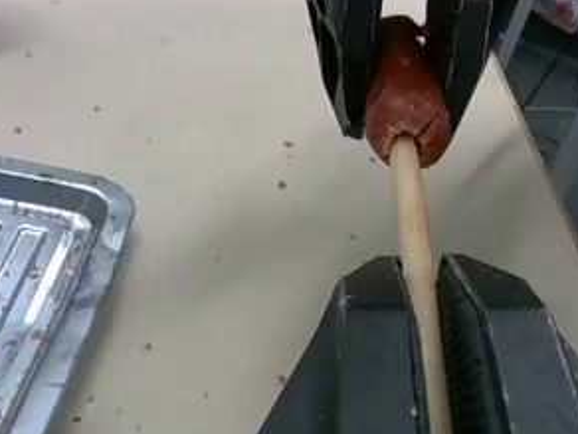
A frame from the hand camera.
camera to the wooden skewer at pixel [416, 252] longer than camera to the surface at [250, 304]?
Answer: no
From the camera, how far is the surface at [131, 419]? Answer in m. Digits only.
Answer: 0.184
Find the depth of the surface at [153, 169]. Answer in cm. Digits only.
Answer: 27.5
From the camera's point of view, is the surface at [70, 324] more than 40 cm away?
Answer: no
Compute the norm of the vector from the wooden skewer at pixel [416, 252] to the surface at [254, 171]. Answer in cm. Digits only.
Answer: 18.4
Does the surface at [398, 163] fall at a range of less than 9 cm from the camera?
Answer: no
